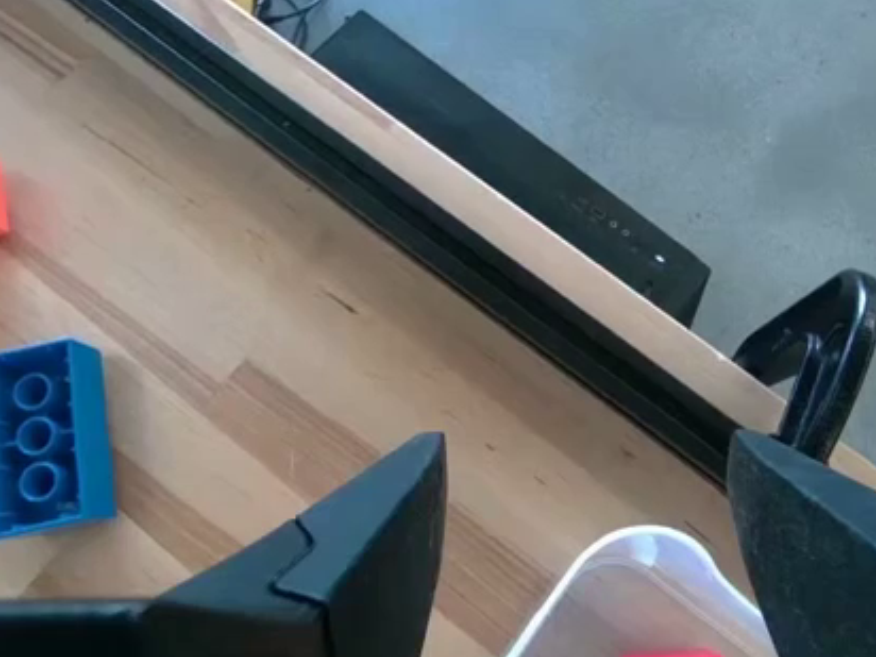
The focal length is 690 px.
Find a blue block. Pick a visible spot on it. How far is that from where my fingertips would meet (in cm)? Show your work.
Where the fingertips would meet: at (596, 460), depth ≈ 10.9 cm
Blue block: at (45, 439), depth ≈ 24.4 cm
Forward = object depth - fingertip depth = 24.4 - 10.9 = 13.5 cm
Right of the fingertips ≈ -18.3 cm
Down from the fingertips ≈ 1.6 cm
Straight-line distance = √(forward² + right² + down²) = √(13.5² + (-18.3)² + 1.6²) = 22.8 cm
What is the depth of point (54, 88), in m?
0.30
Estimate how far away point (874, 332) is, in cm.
22.7
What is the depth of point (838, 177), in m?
1.22
